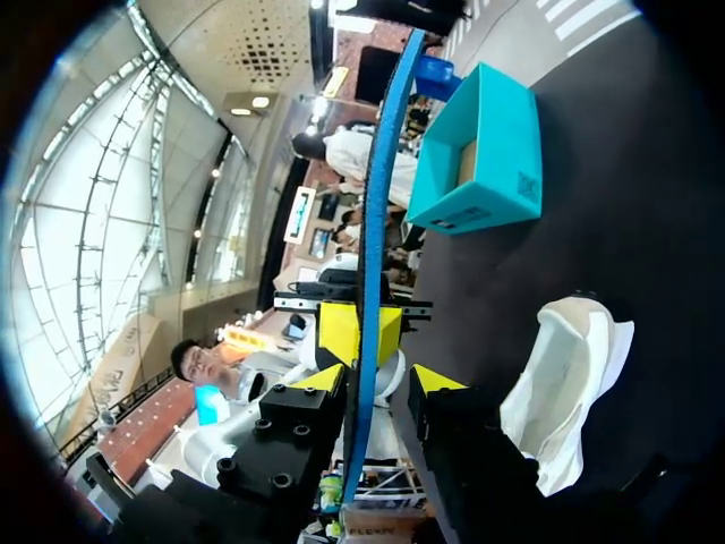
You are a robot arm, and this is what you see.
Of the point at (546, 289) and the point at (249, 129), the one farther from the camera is the point at (249, 129).
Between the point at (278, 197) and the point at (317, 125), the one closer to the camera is the point at (317, 125).
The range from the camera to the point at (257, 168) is 18.5 feet.
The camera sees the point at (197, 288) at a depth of 16.0 feet.
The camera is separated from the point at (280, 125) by 17.0 feet.
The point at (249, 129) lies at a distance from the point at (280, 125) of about 2.9 feet.
